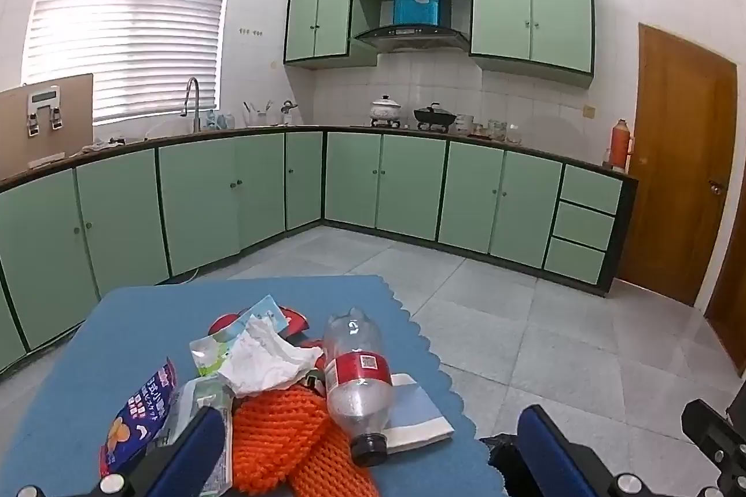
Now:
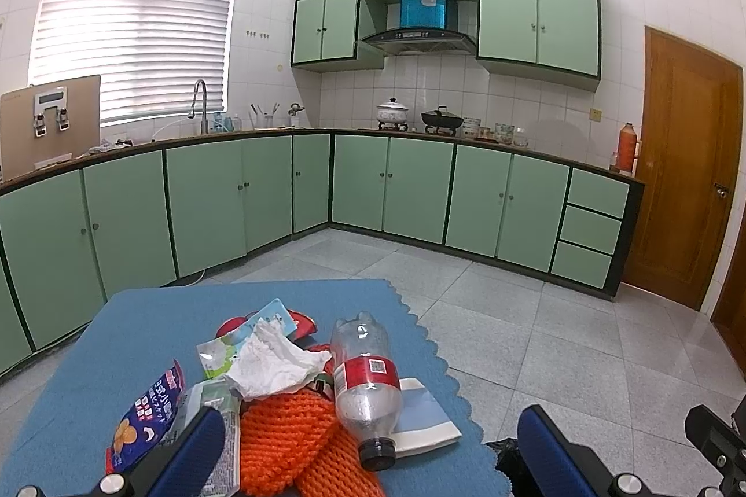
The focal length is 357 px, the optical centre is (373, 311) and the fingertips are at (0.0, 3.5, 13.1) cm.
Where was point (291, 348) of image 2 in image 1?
[283, 344]
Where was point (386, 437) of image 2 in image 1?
[378, 432]
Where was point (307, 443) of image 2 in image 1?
[299, 439]
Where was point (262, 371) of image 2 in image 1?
[255, 368]
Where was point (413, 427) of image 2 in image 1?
[405, 422]
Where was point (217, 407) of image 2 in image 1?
[212, 404]
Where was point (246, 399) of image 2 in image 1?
[238, 396]
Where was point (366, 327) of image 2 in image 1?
[357, 323]
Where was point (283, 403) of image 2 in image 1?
[275, 399]
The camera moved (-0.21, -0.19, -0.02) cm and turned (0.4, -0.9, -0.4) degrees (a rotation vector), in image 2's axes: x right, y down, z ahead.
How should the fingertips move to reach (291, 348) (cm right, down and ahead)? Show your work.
Same point in image 1: (283, 344)
Lens distortion: small
Without the rotation = (283, 344) rotated by (-0.4, 0.9, 0.4) degrees = (289, 346)
Shift in x = 289 - 291 = -2 px, too small to triangulate
Estimated depth ≈ 33.7 cm
Right of the camera ≈ -7.9 cm
Down from the camera ≈ 3.5 cm
Offset = (right, down, depth) - fingertips = (-7.9, 3.5, 33.7) - (0.0, 3.5, 13.1) = (-7.9, 0.0, 20.6) cm
Would the fingertips close on that exact spot? no
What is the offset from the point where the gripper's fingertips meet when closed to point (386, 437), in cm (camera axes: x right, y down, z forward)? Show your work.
Same point in image 1: (378, 432)
Lens distortion: small
Without the rotation = (378, 432) rotated by (-0.4, 0.9, 0.4) degrees = (383, 435)
Shift in x = 383 - 386 = -3 px, too small to triangulate
Estimated depth ≈ 28.5 cm
Right of the camera ≈ 1.1 cm
Down from the camera ≈ 10.5 cm
Offset = (right, down, depth) - fingertips = (1.1, 10.5, 28.5) - (0.0, 3.5, 13.1) = (1.1, 7.0, 15.4) cm
Would the fingertips close on that exact spot? no
